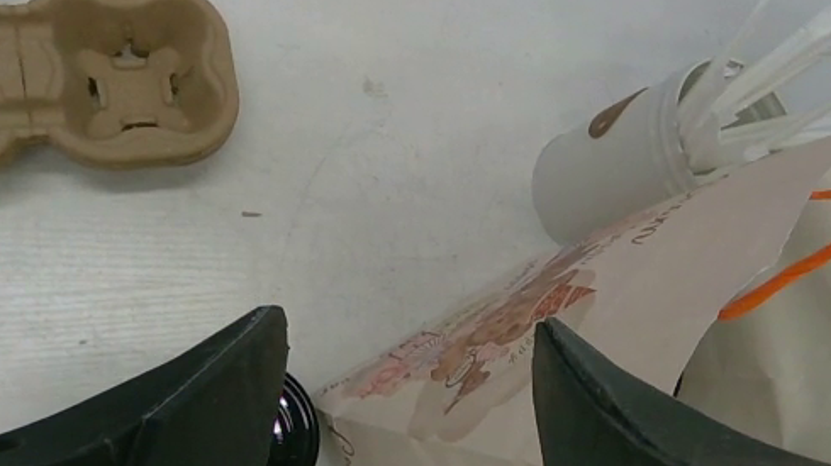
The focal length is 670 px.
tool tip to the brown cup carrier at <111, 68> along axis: 24.8 cm
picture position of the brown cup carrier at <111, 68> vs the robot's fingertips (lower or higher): higher
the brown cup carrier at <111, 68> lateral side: left
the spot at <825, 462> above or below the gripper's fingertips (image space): below
